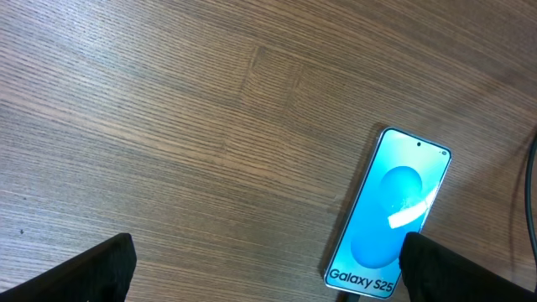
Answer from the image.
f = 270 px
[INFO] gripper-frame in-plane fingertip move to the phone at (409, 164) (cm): right: 12.0, down: 3.9
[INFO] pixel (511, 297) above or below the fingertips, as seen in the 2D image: below
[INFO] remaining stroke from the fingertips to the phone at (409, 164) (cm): 13.3
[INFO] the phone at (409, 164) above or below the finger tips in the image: above
